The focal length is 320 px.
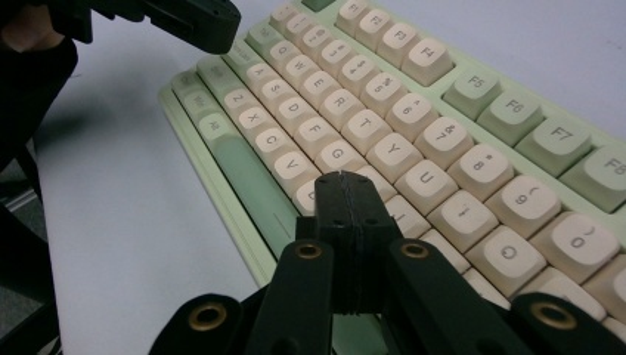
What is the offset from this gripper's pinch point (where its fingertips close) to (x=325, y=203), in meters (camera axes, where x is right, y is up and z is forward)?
(-0.005, 0.000, -0.027)

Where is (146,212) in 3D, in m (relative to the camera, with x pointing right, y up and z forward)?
(-0.094, -0.020, 0.182)

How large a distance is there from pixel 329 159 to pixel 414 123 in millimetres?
39

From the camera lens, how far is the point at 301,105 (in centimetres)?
16.1

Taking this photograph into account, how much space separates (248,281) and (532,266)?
0.368 feet

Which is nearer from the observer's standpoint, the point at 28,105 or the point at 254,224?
the point at 254,224

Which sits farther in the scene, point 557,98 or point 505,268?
point 557,98

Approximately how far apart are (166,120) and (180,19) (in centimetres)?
8.7

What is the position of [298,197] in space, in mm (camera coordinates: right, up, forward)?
(-6, -8, 134)

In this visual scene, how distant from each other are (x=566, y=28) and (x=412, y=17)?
93mm

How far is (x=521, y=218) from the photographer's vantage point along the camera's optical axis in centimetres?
10.9

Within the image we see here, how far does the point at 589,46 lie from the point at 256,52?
195mm

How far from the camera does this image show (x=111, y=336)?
0.148 meters

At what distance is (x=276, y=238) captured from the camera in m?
0.129

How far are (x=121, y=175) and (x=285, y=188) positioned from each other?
12.5 cm

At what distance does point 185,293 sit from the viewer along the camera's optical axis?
15.2 centimetres

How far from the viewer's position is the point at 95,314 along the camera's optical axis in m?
0.155

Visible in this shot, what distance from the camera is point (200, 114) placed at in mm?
176

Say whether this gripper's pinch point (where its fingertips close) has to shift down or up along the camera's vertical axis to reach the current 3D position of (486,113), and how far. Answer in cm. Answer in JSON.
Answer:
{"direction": "up", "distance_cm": 3.3}

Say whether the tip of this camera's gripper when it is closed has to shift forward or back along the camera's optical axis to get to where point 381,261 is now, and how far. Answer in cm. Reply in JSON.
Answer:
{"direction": "back", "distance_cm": 3.9}

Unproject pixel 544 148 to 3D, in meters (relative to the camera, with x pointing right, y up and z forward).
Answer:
(0.085, 0.010, 0.117)

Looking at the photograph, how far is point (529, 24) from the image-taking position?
0.202 meters

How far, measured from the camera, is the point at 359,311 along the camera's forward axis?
7.6 cm

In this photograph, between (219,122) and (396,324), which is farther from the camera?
(219,122)

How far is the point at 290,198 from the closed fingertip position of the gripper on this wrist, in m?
0.033

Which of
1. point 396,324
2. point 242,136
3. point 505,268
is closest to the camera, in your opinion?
point 396,324

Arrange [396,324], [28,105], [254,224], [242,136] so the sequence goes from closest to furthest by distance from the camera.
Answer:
[396,324], [254,224], [242,136], [28,105]
